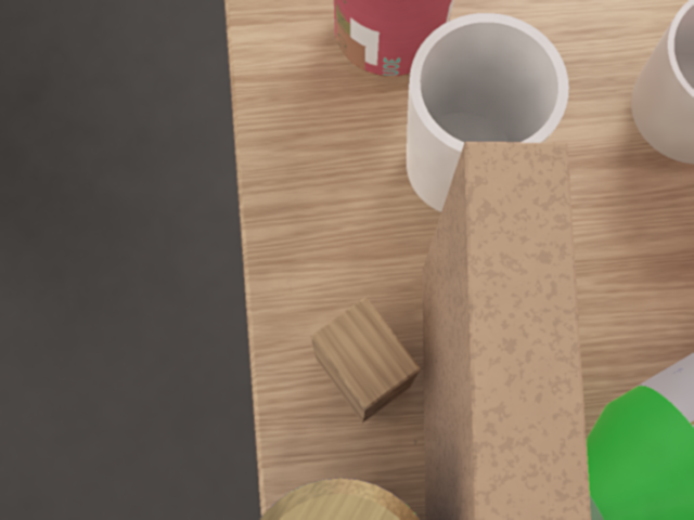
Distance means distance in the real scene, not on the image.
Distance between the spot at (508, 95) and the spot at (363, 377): 139 mm
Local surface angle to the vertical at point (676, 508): 44 degrees
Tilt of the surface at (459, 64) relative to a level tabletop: 87 degrees
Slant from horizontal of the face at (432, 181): 87 degrees
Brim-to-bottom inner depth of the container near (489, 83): 72 mm
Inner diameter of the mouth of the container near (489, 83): 51 mm
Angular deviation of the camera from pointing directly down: 15 degrees
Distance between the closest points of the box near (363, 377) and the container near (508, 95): 59 mm
